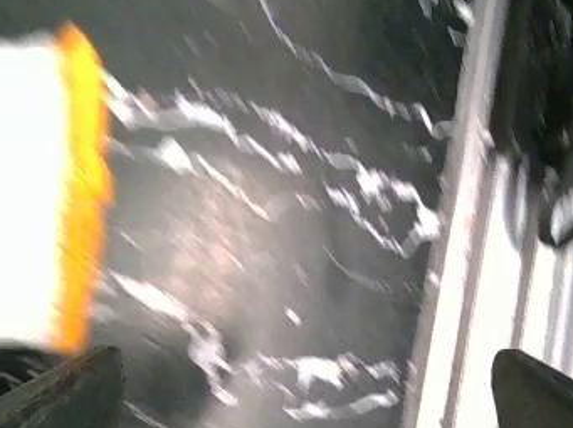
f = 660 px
Which sits further from the lens, the spot at (269, 86) or the spot at (96, 195)? -> the spot at (269, 86)
How far away from the viewer does the spot at (325, 202) sit? Roughly is fine. -> 214 mm
Please report the distance between the lens and the spot at (256, 370). Roughly is fine. -> 195 mm
Give the 3D distance separating the spot at (257, 358) and the spot at (256, 370). Roughly is fine. -> 4 mm
Tell me how far it is between the spot at (136, 326) and the spot at (269, 86). Roughly is fine. -> 83 mm
What distance separates the spot at (136, 326) from the camera? Roughly is fine. -> 178 mm
Tell me the distance between the spot at (105, 143) and the spot at (325, 202). Roughly is fine. -> 72 mm
